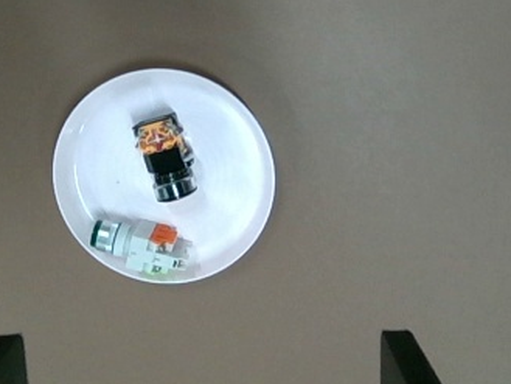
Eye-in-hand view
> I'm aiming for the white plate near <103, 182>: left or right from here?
left
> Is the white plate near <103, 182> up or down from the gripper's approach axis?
down
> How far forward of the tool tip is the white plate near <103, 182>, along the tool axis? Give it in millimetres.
349 millimetres
